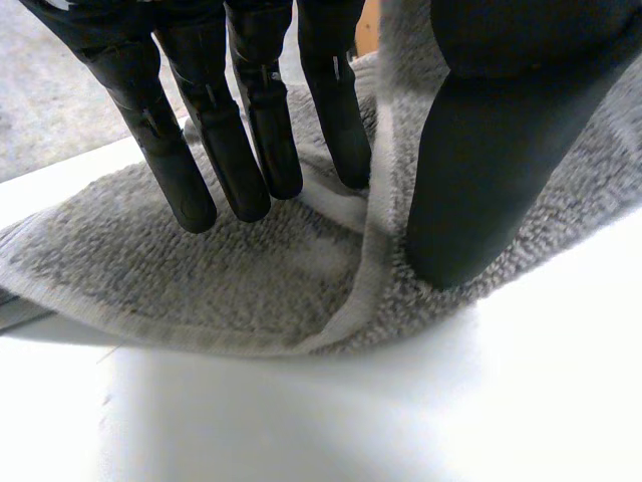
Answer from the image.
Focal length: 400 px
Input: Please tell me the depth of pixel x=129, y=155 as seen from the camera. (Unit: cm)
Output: roughly 54.7 centimetres
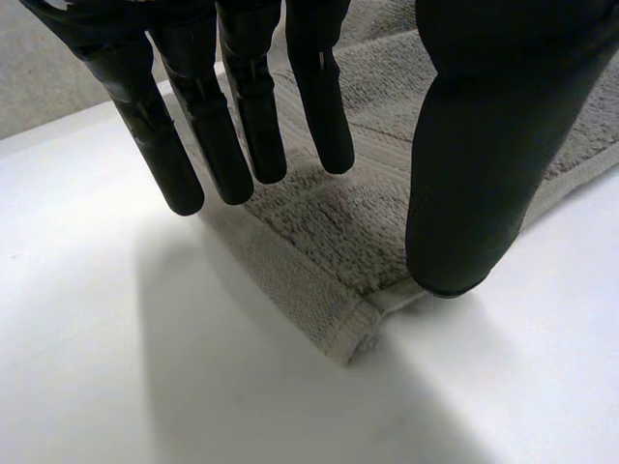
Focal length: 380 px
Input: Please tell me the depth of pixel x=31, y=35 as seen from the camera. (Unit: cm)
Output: roughly 50.7 centimetres
